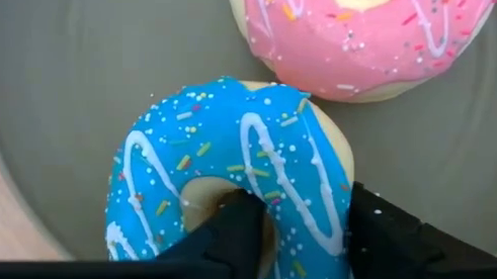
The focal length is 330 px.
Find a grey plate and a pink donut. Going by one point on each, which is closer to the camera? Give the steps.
Grey plate: pixel (100, 29), depth ≈ 11.5 cm
Pink donut: pixel (352, 47), depth ≈ 8.1 cm
Comparison: 8.1 < 11.5
Answer: pink donut
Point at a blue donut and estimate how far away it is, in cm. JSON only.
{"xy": [226, 131], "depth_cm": 7.7}
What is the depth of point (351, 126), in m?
0.114
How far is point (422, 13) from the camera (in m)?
0.080
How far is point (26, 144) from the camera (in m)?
0.122
